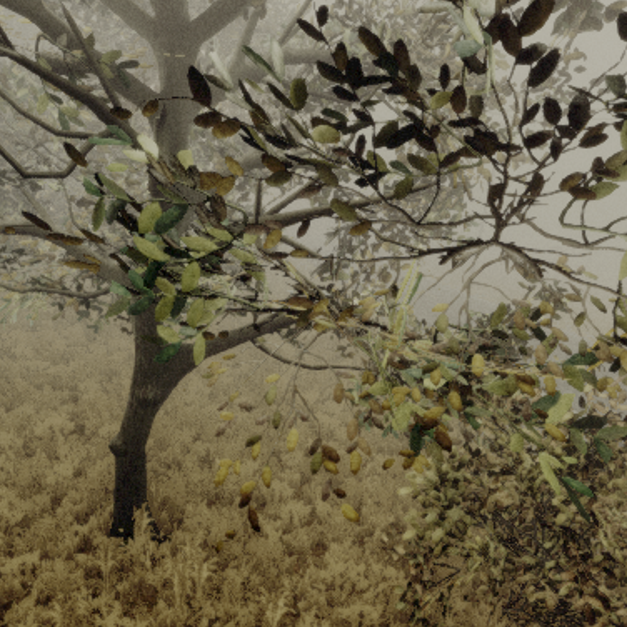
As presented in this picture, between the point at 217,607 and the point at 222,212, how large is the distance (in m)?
5.18

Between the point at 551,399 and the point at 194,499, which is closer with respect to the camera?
the point at 551,399

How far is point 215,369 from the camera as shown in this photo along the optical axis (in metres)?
3.46

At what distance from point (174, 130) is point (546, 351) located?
499 centimetres

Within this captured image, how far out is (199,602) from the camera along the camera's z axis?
19.4ft

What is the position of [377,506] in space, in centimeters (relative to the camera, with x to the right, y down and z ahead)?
(107, 327, 876)

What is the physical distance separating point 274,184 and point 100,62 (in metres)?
3.16

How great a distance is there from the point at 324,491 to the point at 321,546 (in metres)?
5.31

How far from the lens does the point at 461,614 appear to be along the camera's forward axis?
243 inches

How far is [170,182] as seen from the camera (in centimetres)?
238

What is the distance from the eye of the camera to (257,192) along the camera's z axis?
4634mm

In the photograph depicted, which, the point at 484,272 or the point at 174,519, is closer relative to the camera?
the point at 174,519

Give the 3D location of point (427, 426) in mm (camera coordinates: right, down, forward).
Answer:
(542, 546, 2514)

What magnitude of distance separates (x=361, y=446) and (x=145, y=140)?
75.7 inches

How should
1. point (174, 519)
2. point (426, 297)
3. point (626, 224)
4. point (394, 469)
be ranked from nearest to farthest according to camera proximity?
point (174, 519), point (394, 469), point (426, 297), point (626, 224)

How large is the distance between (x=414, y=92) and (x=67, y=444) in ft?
27.4

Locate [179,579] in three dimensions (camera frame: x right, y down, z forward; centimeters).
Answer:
(-150, 299, 573)

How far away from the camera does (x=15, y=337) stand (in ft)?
44.9

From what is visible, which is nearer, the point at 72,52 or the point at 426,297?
the point at 72,52

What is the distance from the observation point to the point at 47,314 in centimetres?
1593

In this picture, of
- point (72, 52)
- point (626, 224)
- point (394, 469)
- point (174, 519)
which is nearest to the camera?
point (72, 52)

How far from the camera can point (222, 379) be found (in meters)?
12.6

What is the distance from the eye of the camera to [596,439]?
2728 millimetres
